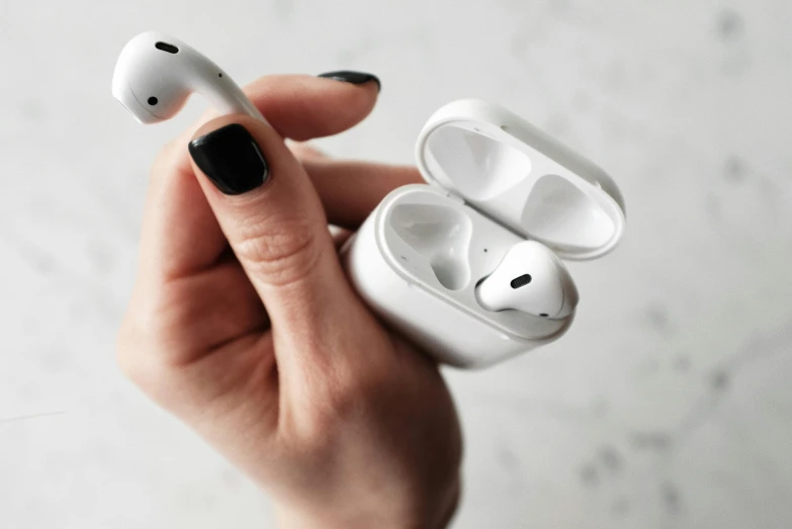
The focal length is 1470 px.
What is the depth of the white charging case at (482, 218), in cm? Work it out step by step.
Opposite edges: (558, 141), (419, 346)
True span ≈ 4.4 cm
Span in the image = sqrt((558 - 419)^2 + (346 - 141)^2) = 248 px
Depth = focal length * true span / span in the image = 1470 * 4.4 / 248 = 26.1 cm
